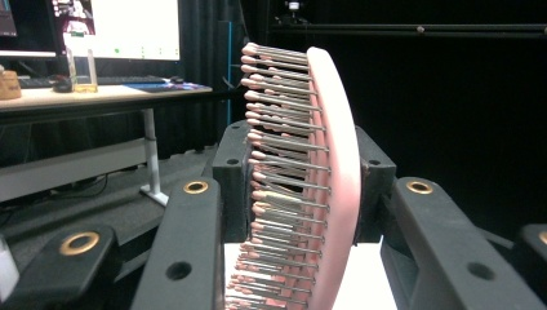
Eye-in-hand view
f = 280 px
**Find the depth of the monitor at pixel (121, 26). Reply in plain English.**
The depth at the monitor at pixel (121, 26) is 136.7 cm.

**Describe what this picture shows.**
A dark robotic gripper is holding a pink hairbrush with metal bristles upright, with a desk, screens and black curtains in the background.

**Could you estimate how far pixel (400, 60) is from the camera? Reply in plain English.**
Pixel (400, 60) sits 104.0 cm from the camera.

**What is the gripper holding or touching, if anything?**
A pink hairbrush

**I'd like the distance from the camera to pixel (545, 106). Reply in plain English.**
Pixel (545, 106) sits 81.6 cm from the camera.

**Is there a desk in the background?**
Yes, there is a desk in the background on the left.

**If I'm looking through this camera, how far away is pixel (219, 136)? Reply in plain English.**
Pixel (219, 136) has a depth from the camera of 256.1 cm.

